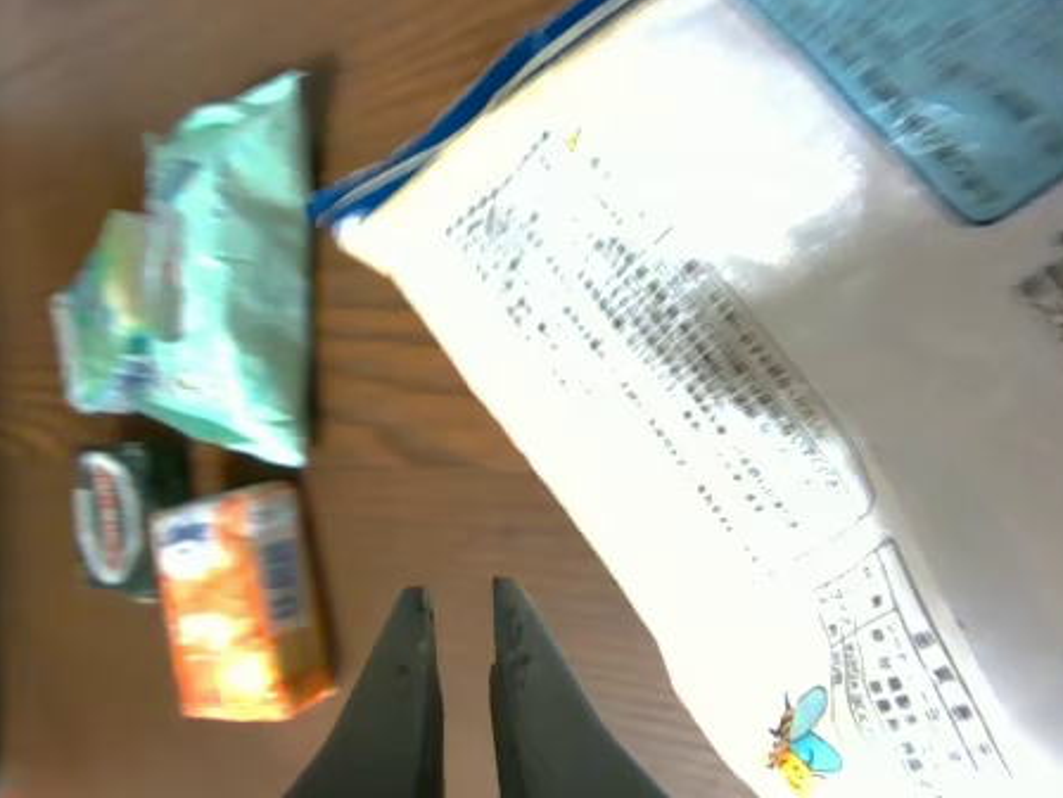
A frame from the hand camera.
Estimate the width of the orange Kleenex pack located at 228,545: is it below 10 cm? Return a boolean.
True
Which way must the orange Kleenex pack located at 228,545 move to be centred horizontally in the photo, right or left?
Right
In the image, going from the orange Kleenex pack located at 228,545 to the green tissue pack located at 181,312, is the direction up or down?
Up
